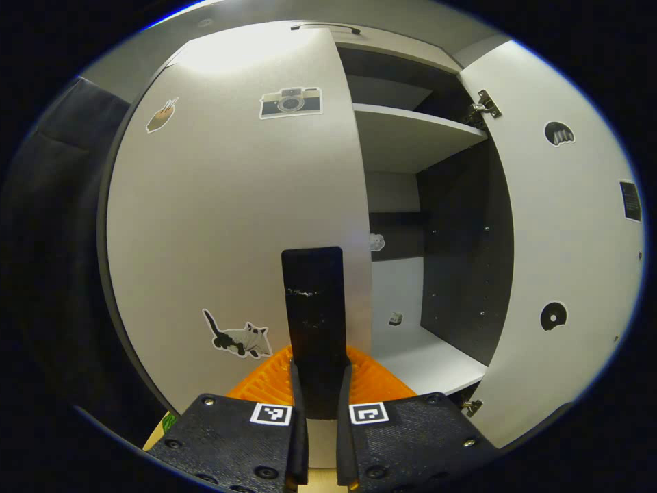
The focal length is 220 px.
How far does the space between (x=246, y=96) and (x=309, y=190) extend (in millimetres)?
112

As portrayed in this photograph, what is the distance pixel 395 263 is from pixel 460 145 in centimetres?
30.9

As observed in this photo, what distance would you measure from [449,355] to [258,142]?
484mm

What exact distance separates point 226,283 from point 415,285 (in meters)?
0.449

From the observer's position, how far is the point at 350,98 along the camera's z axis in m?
0.143

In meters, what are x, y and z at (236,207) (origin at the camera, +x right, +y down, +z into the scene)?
(-0.061, -0.030, 0.134)

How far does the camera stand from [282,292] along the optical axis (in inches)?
5.51

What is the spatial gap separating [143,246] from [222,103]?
147mm

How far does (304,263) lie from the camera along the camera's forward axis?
0.104 metres

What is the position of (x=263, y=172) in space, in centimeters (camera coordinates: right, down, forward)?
(-4.4, -5.7, 13.6)

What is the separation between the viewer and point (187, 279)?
13.1 centimetres

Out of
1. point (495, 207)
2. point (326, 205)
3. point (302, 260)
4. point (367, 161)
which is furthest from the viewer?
point (367, 161)

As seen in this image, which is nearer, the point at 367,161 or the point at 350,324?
the point at 350,324

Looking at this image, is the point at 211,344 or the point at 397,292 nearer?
the point at 211,344

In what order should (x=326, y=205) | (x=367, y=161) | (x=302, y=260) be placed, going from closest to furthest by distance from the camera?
(x=302, y=260) → (x=326, y=205) → (x=367, y=161)

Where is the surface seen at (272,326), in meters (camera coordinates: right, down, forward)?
(-0.039, 0.063, 0.140)

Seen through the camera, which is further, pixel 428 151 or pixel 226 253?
pixel 428 151

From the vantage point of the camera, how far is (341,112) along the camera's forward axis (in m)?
0.142

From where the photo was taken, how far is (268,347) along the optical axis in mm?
140

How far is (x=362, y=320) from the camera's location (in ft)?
0.482

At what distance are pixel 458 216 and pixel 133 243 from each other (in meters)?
0.467

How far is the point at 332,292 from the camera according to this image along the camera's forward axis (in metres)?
0.104

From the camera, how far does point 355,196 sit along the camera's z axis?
144 mm
